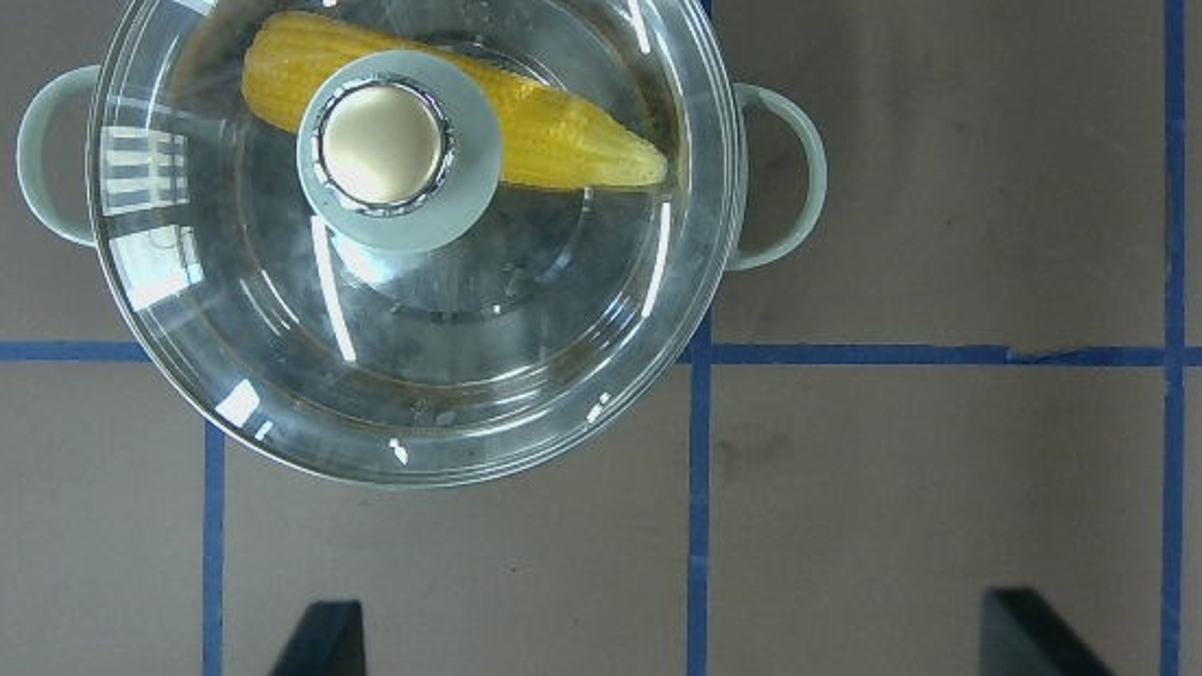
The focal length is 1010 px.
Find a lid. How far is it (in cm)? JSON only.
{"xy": [417, 166], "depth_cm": 31.4}
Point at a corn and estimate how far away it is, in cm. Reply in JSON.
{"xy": [563, 145], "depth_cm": 41.9}
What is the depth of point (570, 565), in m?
0.506
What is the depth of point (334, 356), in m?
0.439
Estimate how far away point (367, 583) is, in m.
0.507
